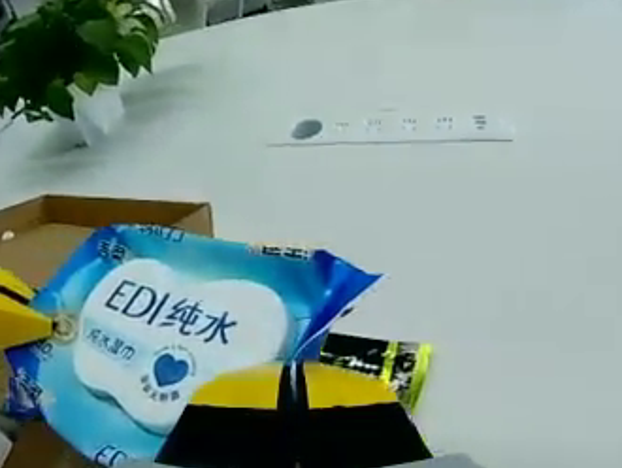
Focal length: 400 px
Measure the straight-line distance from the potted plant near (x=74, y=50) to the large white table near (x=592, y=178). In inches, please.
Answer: 29.3 inches
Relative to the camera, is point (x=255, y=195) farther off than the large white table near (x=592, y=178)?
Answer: Yes
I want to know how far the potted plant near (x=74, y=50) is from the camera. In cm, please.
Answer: 52.4 centimeters
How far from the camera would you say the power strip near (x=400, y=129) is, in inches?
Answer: 17.2 inches
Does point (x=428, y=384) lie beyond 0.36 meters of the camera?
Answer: No
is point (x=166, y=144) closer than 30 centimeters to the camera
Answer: No
